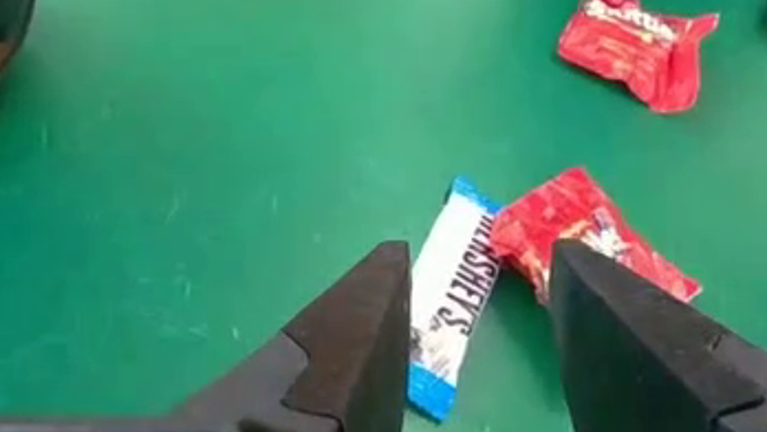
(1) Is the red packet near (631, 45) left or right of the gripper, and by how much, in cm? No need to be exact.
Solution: Close to 10 cm to the right.
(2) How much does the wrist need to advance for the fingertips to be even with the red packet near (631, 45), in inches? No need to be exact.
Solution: 11 in ahead.
